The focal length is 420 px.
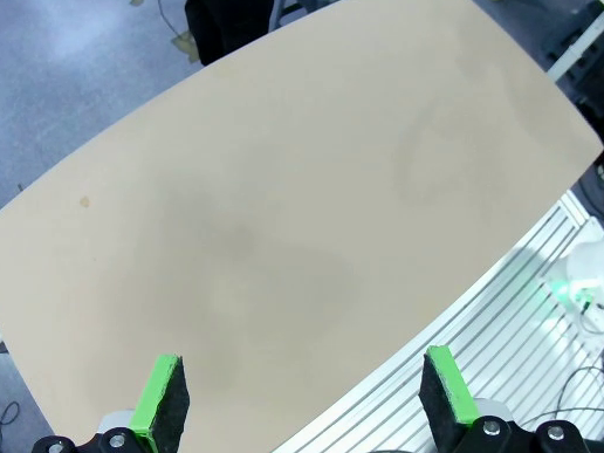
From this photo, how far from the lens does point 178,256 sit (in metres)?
0.64

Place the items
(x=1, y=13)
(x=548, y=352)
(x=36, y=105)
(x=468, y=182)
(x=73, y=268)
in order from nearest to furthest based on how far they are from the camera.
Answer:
(x=73, y=268)
(x=468, y=182)
(x=548, y=352)
(x=36, y=105)
(x=1, y=13)

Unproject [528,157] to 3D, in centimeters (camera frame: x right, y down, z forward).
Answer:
(44.2, -13.9, 74.6)

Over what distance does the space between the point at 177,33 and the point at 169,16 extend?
137 mm

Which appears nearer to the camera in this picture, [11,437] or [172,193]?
[172,193]

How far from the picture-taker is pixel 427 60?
792 mm

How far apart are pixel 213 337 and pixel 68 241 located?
29.4 cm

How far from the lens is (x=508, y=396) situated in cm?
74.4

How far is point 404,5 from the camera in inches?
33.09

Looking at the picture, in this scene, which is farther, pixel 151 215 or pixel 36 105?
pixel 36 105

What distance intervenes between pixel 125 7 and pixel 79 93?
1.860 feet

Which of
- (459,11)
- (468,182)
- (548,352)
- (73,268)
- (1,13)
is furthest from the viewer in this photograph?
(1,13)

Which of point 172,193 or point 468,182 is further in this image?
point 468,182

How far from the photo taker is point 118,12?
187.5 cm

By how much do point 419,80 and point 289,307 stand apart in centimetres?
49.7

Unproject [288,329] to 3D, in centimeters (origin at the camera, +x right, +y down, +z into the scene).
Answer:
(-2.0, 15.3, 62.0)

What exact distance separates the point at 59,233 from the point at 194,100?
333 mm

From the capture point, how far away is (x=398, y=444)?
70.5 cm

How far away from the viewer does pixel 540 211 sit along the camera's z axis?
0.71 metres

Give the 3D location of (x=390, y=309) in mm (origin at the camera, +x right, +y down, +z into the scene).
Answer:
(137, 128, 640)

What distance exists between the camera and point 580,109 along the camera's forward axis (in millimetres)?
1877

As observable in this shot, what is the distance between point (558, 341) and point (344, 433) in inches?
19.87

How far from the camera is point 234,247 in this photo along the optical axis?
65.1 cm
